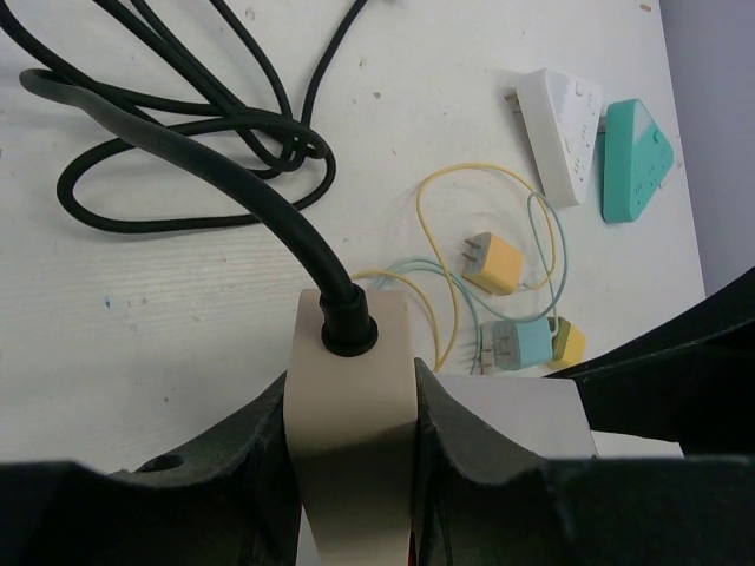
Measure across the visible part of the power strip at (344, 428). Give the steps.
Real size ≈ 2.8 cm
Edge pixels: (284, 428), (417, 428)
Size in pixels = 417 − 284 = 133 px
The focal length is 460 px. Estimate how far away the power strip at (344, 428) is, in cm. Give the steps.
Depth = focal length × real size ÷ size in pixels = 460 × 2.8 ÷ 133 = 9.7 cm
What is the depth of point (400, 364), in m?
0.103
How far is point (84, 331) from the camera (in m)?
0.246
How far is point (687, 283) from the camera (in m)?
0.636
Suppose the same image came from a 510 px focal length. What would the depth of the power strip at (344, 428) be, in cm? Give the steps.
Depth = focal length × real size ÷ size in pixels = 510 × 2.8 ÷ 133 = 10.7 cm
